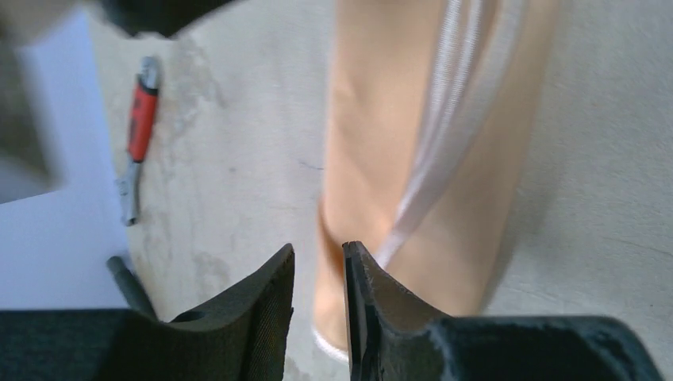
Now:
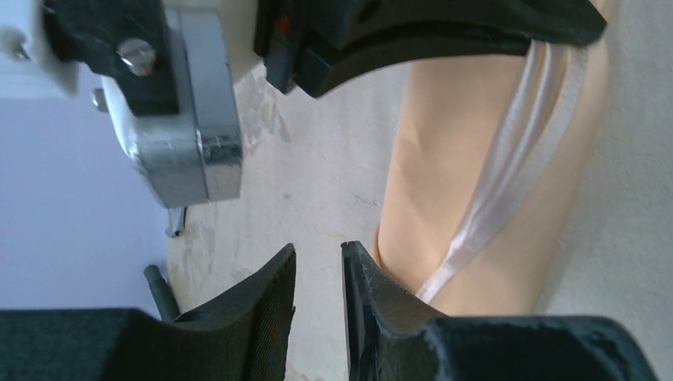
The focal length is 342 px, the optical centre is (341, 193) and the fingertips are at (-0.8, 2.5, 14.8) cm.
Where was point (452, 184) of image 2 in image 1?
[396, 138]
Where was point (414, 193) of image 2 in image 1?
[354, 152]
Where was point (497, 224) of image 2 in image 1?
[442, 180]
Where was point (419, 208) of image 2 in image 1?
[362, 168]
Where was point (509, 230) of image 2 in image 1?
[456, 186]
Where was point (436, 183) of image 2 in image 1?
[376, 138]
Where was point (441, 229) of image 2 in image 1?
[388, 191]
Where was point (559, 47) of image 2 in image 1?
out of view
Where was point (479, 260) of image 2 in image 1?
[429, 222]
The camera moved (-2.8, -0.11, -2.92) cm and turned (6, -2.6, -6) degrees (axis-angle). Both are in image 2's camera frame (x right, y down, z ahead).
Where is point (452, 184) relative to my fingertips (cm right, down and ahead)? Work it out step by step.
In image 1: (396, 138)
Lens distortion: small
With the camera's turn undone = (396, 138) rotated by (-6, 2.6, 6) degrees = (415, 181)
Disparity in x = 415 − 452 = -37 px
Pixels from centre = 415 − 341 = 74 px
Depth = (focal length × move right − pixels from centre × move ahead) ÷ disparity = (342 × (-2.8) − 74 × (-2.92)) ÷ (-37) = (-957.6 − (-216.08)) ÷ (-37) = -741.52 ÷ (-37) = 20.0 cm
Right of the camera = (x − centre x) × depth ÷ focal length = (452 − 341) × 20.0 ÷ 342 = 6.5 cm
Down from the camera = (y − centre y) × depth ÷ focal length = (184 − 193) × 20.0 ÷ 342 = -0.5 cm
From the fingertips = (right, down, depth) − fingertips = (6.5, -0.5, 20.0) − (-0.8, 2.5, 14.8) = (7.3, -3.0, 5.2) cm
Between the fingers? no
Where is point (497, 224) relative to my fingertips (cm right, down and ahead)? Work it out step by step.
In image 1: (442, 180)
Lens distortion: small
With the camera's turn undone = (442, 180) rotated by (-6, 2.6, 6) degrees = (458, 228)
Disparity in x = 458 − 497 = -39 px
Pixels from centre = 458 − 341 = 117 px
Depth = (focal length × move right − pixels from centre × move ahead) ÷ disparity = (342 × (-2.8) − 117 × (-2.92)) ÷ (-39) = (-957.6 − (-341.64)) ÷ (-39) = -615.96 ÷ (-39) = 15.8 cm
Right of the camera = (x − centre x) × depth ÷ focal length = (497 − 341) × 15.8 ÷ 342 = 7.2 cm
Down from the camera = (y − centre y) × depth ÷ focal length = (224 − 193) × 15.8 ÷ 342 = 1.4 cm
From the fingertips = (right, down, depth) − fingertips = (7.2, 1.4, 15.8) − (-0.8, 2.5, 14.8) = (8.0, -1.1, 1.0) cm
Between the fingers? no
